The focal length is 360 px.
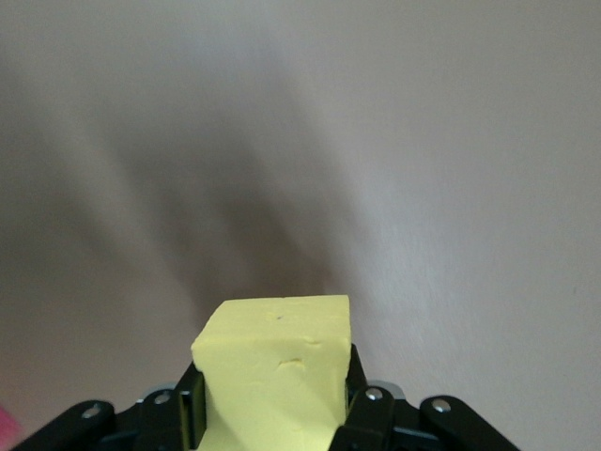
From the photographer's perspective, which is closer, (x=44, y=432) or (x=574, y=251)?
(x=44, y=432)

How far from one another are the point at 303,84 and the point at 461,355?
0.187 meters

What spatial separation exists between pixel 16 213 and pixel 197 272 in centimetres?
12.1

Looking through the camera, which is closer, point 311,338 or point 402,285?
point 311,338

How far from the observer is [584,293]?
8.30 inches

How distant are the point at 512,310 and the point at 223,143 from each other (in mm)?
198

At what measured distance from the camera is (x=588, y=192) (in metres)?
0.208

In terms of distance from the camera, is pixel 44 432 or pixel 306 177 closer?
pixel 44 432

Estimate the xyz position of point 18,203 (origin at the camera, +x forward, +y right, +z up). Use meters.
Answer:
(0.224, -0.177, 0.015)

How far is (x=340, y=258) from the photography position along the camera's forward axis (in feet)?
0.712

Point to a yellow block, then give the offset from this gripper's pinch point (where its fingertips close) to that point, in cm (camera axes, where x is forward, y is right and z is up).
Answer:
[275,367], offset (-3.1, 0.1, 0.8)

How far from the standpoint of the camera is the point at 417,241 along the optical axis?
0.703 ft

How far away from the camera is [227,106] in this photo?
0.216m

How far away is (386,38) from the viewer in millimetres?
210

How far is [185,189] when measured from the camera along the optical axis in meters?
0.219

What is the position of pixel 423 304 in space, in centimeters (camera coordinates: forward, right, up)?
(21.6, 7.2, -4.6)

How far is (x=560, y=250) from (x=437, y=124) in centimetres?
10.3

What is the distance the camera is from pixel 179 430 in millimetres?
94
